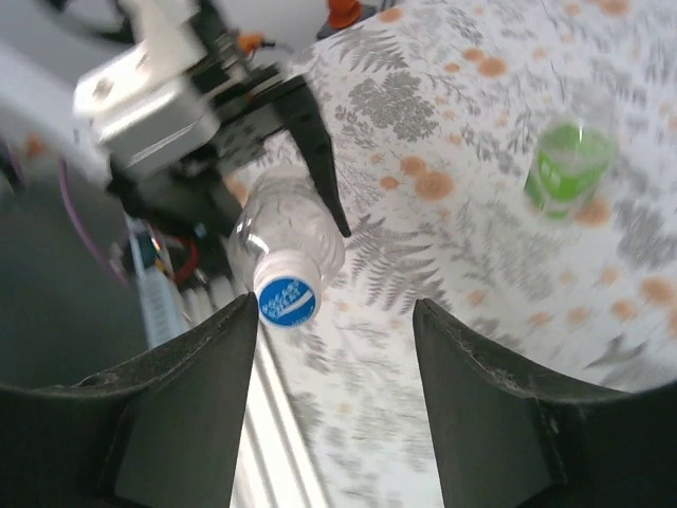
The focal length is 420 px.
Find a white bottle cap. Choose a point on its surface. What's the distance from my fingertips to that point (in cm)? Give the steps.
Where the fingertips would meet: pixel (335, 306), depth: about 14.9 cm
White bottle cap: pixel (288, 280), depth: about 17.5 cm
Ahead = object depth - fingertip depth = 17.5 - 14.9 = 2.6 cm
Right of the fingertips: about -2.0 cm
Down from the fingertips: about -0.7 cm
Total distance = sqrt(ahead^2 + right^2 + down^2) = sqrt(2.6^2 + (-2.0)^2 + (-0.7)^2) = 3.4 cm
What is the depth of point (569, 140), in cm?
36.3
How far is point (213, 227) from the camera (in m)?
0.261
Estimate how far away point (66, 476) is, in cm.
5.1
